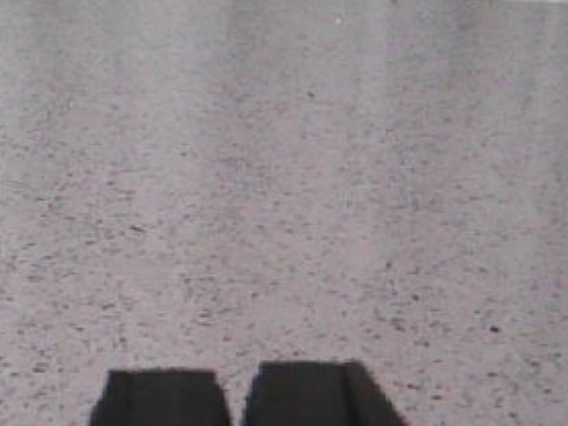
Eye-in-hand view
<question>What's the distance to the point at (265, 336) from the camera position?
a) 163 mm b) 303 mm</question>
<answer>b) 303 mm</answer>
<question>Find the distance between the point at (368, 310) and the camera.
a) 74 mm b) 35 mm c) 154 mm d) 321 mm</question>
<answer>d) 321 mm</answer>
<question>Please tell me the depth of the point at (331, 267) as seen from the camera.
a) 343 mm b) 189 mm</question>
<answer>a) 343 mm</answer>
